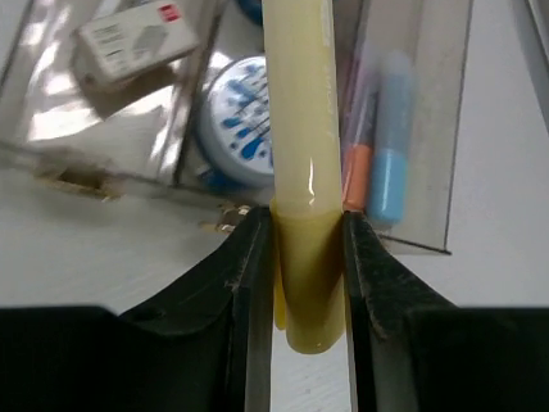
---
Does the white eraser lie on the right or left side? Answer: left
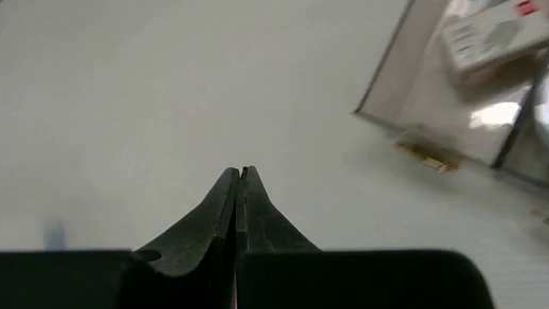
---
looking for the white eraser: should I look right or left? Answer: right
